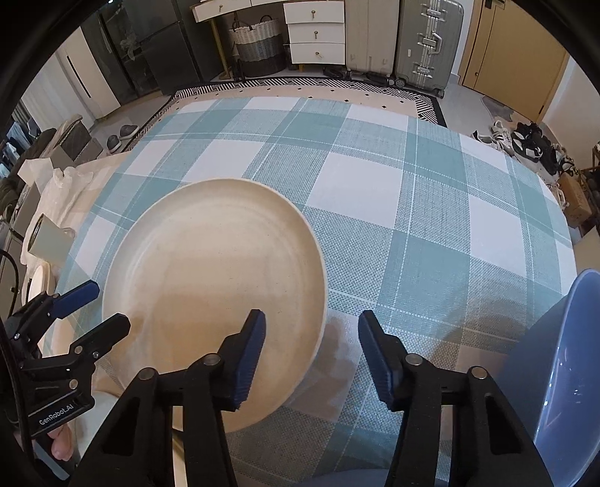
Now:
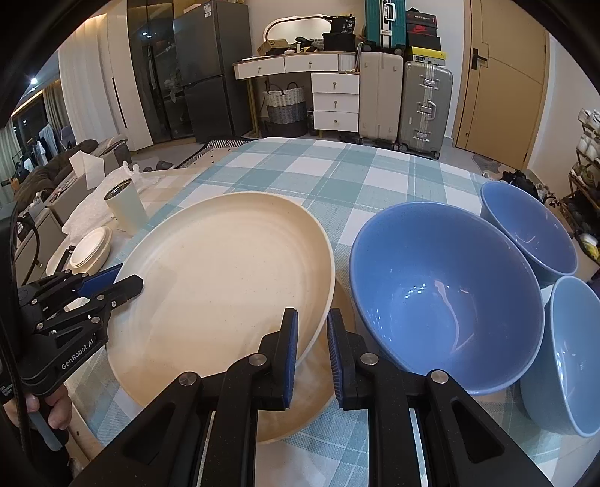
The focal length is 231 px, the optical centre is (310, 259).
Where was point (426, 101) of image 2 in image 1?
[429, 33]
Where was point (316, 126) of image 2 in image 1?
[294, 60]
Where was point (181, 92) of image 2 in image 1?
[138, 49]
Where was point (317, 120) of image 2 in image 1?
[295, 53]
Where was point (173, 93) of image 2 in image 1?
[130, 51]
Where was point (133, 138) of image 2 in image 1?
[99, 106]
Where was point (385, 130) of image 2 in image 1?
[378, 62]
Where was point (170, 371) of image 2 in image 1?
out of view
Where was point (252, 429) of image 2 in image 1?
on the gripper
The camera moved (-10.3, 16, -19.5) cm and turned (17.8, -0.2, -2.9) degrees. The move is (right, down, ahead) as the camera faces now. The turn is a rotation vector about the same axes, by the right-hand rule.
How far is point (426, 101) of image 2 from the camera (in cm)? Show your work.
In image 1: (429, 33)
Lens distortion: too large to triangulate
Depth ≈ 134.4 cm
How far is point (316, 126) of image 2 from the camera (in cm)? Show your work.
In image 1: (294, 60)
Lens distortion: too large to triangulate
Depth ≈ 186.7 cm
